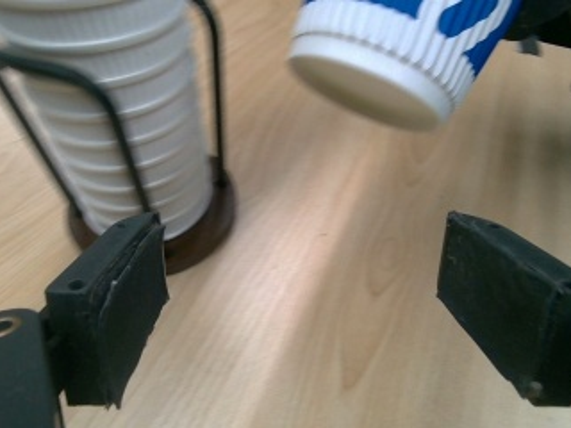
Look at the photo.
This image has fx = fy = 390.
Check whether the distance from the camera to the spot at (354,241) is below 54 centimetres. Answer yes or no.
yes
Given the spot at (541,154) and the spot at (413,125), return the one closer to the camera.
spot at (413,125)
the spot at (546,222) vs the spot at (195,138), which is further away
spot at (546,222)
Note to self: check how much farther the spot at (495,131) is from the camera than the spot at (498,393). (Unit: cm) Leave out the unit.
14.1
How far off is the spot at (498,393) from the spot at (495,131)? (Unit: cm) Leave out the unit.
22.5
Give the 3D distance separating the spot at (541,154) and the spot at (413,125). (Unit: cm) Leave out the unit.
25.4
